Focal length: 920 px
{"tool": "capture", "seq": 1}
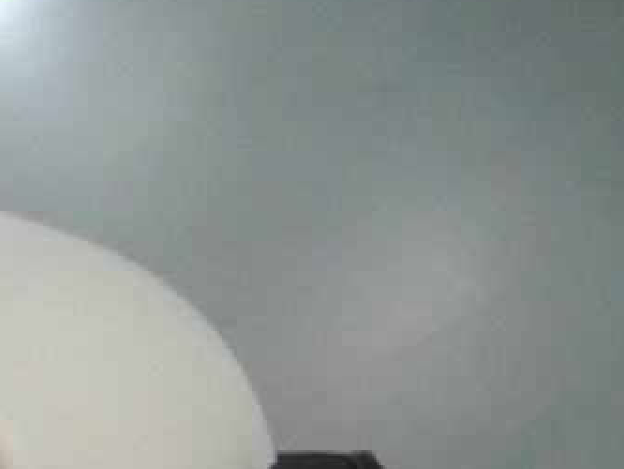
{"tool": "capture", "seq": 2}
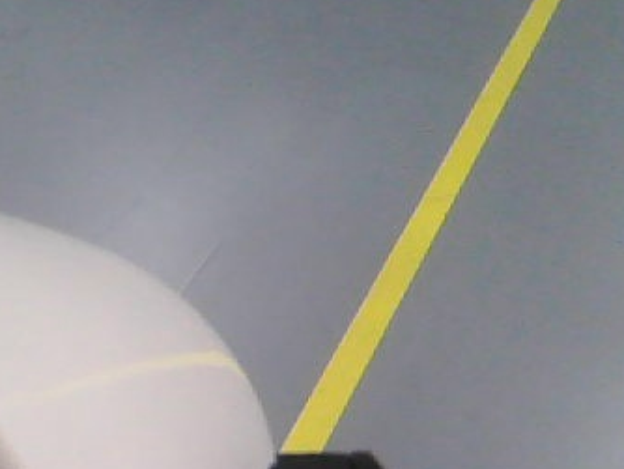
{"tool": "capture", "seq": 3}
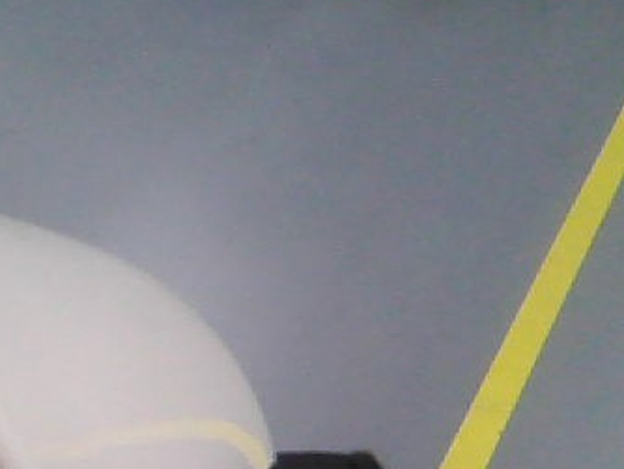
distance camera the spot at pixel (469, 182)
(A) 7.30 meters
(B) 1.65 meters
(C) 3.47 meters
B
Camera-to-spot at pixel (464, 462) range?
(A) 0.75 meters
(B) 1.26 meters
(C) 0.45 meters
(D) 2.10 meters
B
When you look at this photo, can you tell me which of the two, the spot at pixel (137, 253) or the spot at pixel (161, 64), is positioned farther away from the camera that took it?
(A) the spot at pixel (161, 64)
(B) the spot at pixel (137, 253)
A
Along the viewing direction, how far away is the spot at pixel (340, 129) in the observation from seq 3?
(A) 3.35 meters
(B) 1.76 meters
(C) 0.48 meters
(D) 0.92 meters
B
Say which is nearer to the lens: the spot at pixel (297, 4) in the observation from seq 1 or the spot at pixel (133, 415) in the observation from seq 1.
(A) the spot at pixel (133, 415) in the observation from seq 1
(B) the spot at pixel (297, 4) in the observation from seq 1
A
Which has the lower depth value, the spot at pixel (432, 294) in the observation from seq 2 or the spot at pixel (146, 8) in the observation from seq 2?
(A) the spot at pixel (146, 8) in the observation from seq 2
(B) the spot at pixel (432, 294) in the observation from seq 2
B
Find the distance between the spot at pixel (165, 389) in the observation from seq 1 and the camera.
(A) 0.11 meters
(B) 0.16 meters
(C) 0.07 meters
A
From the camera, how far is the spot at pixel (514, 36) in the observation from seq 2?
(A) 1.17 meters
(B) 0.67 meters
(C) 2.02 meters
C
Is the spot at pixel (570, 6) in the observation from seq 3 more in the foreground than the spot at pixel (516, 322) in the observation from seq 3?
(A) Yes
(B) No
B
